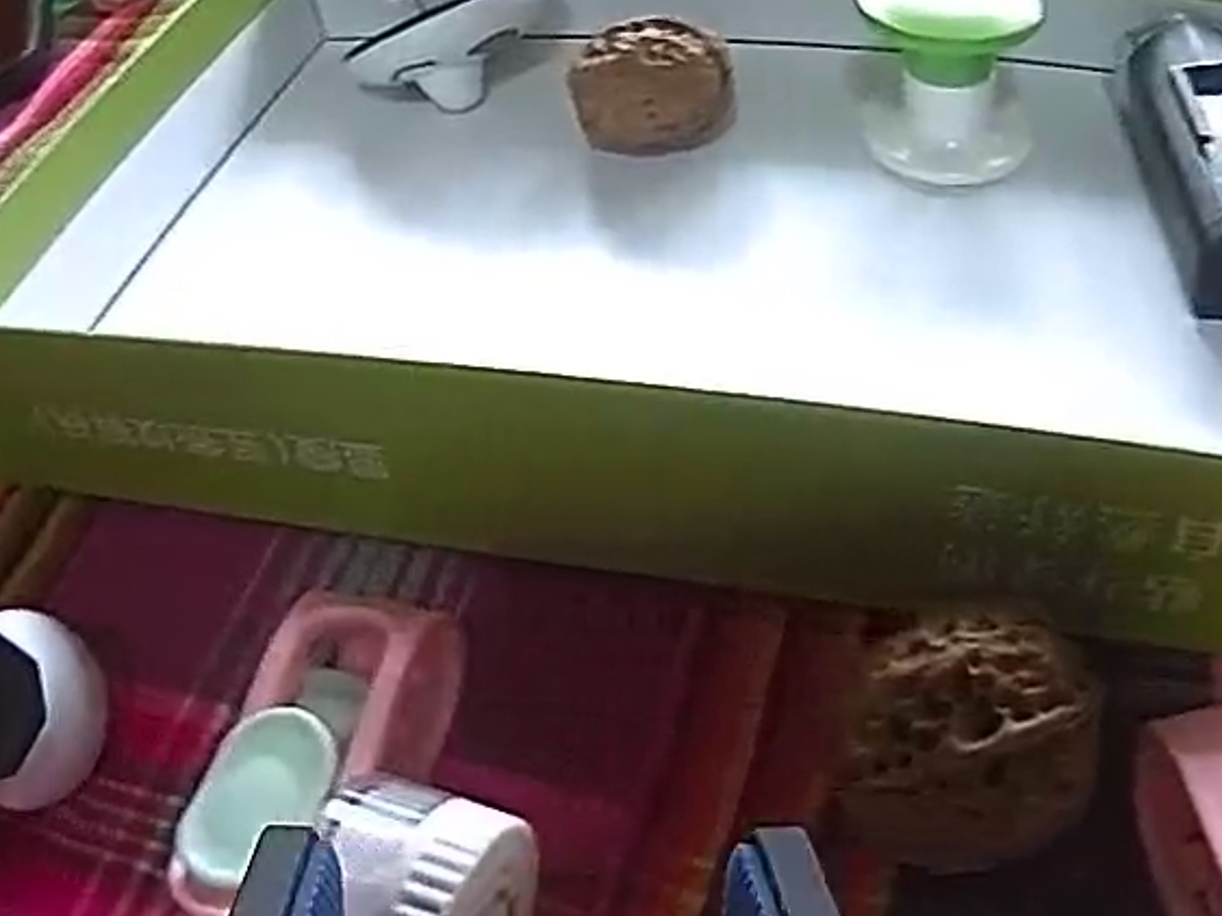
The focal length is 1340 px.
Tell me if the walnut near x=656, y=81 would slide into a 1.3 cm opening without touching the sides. No.
